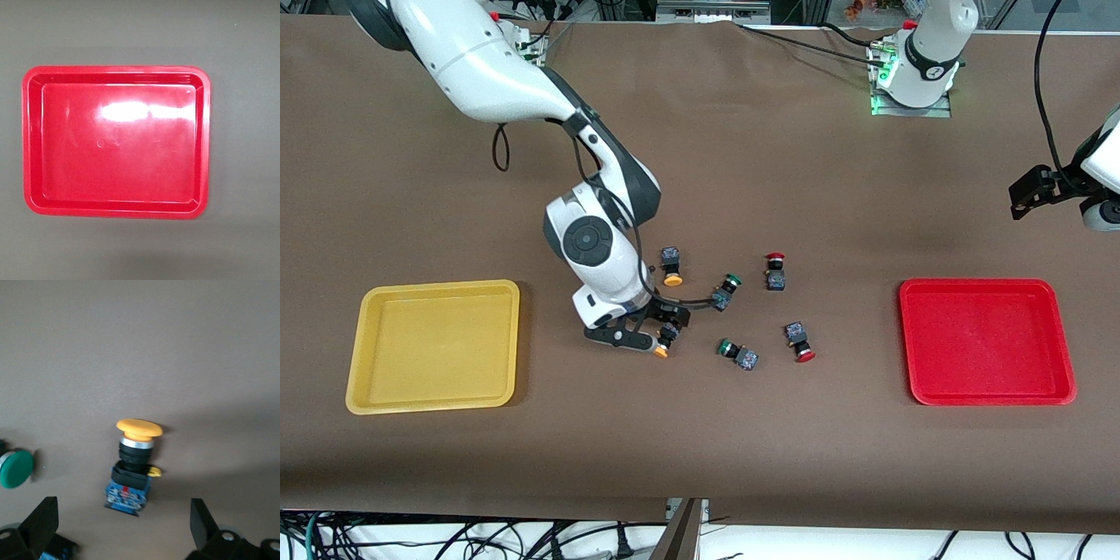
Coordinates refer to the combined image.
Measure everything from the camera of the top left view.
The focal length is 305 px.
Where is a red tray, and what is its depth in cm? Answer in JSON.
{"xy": [35, 141], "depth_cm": 55.0}
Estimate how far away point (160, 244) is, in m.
0.573
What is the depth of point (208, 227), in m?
0.565
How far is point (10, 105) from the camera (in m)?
0.563
